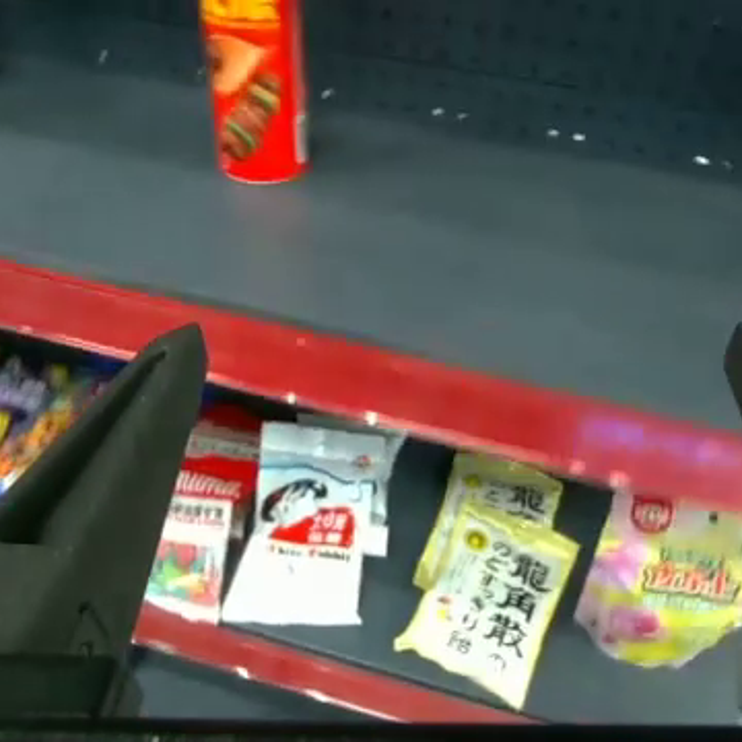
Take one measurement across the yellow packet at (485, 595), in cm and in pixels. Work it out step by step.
Real size ≈ 11.9 cm
Edge pixels: (439, 573), (547, 625)
Apparent size = √((547 - 439)² + (625 - 573)²) = 120 px
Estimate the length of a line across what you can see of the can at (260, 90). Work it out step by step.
Real size ≈ 6.1 cm
Edge pixels: (211, 93), (304, 88)
Apparent size = √((304 - 211)² + (93 - 88)²) = 93 px
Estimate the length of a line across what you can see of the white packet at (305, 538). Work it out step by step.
Real size ≈ 21.4 cm
Edge pixels: (290, 624), (325, 429)
Apparent size = √((325 - 290)² + (624 - 429)²) = 198 px
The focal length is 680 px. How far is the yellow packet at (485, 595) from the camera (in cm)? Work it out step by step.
Depth = focal length · real size / apparent size = 680 · 11.9 / 120 = 67.4 cm
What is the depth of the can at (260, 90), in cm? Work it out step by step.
Depth = focal length · real size / apparent size = 680 · 6.1 / 93 = 44.6 cm
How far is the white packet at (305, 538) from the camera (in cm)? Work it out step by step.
Depth = focal length · real size / apparent size = 680 · 21.4 / 198 = 73.5 cm
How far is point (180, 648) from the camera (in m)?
0.688
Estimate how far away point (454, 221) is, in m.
0.471
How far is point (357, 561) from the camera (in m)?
0.704
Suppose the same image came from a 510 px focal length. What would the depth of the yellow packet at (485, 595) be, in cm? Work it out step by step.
Depth = focal length · real size / apparent size = 510 · 11.9 / 120 = 50.6 cm
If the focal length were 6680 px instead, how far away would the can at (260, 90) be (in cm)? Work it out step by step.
Depth = focal length · real size / apparent size = 6680 · 6.1 / 93 = 438.2 cm
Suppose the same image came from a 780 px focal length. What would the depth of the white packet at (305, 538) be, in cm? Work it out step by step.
Depth = focal length · real size / apparent size = 780 · 21.4 / 198 = 84.3 cm
